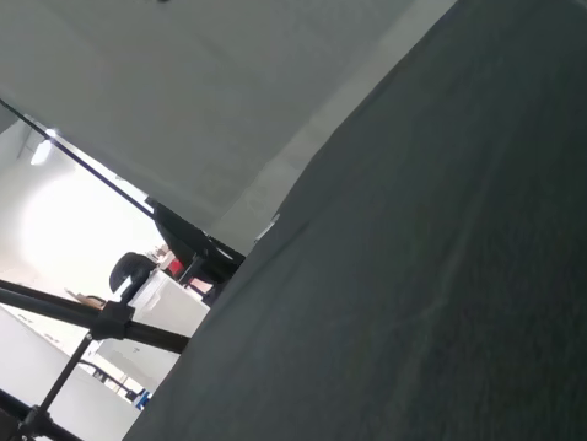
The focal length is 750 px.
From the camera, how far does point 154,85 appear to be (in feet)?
5.851

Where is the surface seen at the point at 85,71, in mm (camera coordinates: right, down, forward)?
(-515, -368, 1840)

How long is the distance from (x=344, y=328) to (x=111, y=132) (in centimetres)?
174.8

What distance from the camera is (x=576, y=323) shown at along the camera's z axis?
0.157 meters

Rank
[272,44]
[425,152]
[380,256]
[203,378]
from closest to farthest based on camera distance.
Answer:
[380,256], [425,152], [203,378], [272,44]

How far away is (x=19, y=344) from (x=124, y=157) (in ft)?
2.963

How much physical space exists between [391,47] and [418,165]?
1.138 m

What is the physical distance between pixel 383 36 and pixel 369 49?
0.047m

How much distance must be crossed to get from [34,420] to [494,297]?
786 millimetres

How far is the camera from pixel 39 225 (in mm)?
5873

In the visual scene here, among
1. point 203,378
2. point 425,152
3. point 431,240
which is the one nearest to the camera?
point 431,240

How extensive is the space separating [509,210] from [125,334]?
61.0 cm

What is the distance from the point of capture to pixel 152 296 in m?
2.460

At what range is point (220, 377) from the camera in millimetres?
457

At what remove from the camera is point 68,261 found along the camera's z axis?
586.8 cm

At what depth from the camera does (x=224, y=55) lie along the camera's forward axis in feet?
5.368

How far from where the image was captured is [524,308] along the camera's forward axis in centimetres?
18.0

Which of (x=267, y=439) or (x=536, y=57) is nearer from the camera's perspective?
(x=267, y=439)

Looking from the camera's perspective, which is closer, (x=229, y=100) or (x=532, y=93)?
(x=532, y=93)

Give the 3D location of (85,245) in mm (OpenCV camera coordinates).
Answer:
(-1643, 194, 5900)

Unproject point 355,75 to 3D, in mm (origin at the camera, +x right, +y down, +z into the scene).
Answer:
(128, -301, 1551)

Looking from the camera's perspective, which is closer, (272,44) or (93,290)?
(272,44)

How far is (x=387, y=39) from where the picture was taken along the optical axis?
4.808 feet
